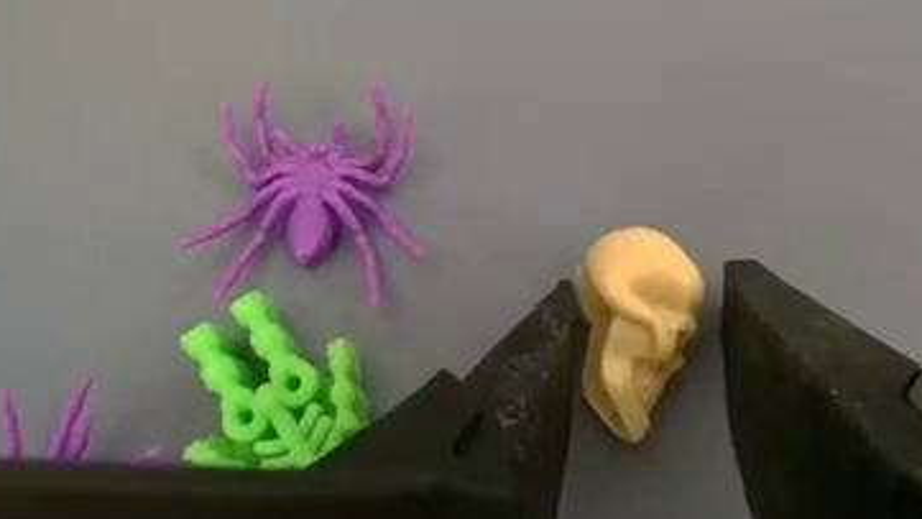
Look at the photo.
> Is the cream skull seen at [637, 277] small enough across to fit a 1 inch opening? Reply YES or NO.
YES
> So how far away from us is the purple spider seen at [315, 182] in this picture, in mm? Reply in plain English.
From the lens, the purple spider seen at [315, 182] is about 109 millimeters away.
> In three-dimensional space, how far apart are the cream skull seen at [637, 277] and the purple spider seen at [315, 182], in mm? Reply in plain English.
distance from the cream skull seen at [637, 277] to the purple spider seen at [315, 182] is roughly 44 millimeters
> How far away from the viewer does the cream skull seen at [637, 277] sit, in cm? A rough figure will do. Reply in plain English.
The z-distance from the camera to the cream skull seen at [637, 277] is 10 centimeters.
